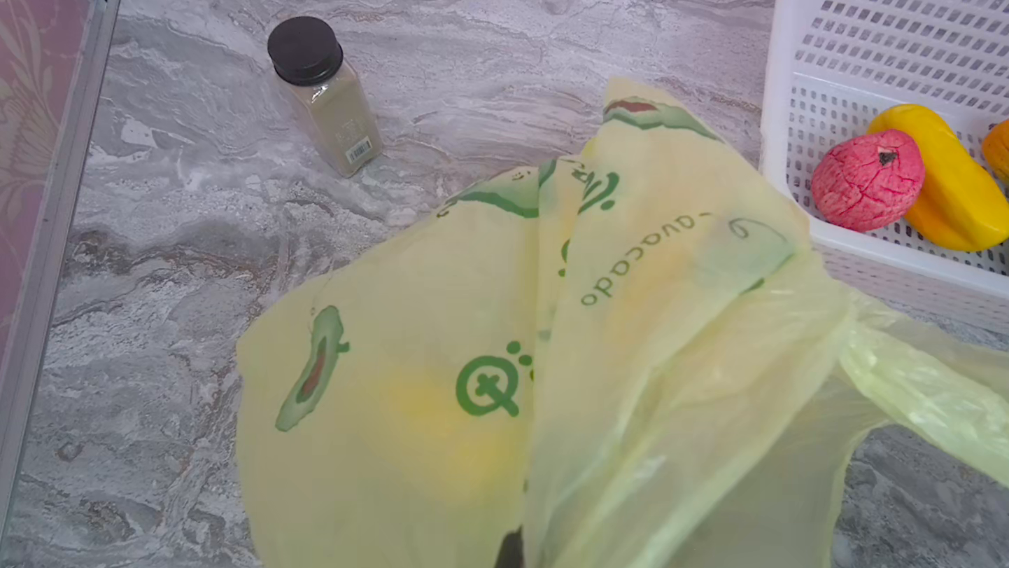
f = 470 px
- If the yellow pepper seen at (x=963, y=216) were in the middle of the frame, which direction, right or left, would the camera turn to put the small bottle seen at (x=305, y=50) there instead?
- Left.
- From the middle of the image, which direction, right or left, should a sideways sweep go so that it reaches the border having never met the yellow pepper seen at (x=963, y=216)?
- Left.
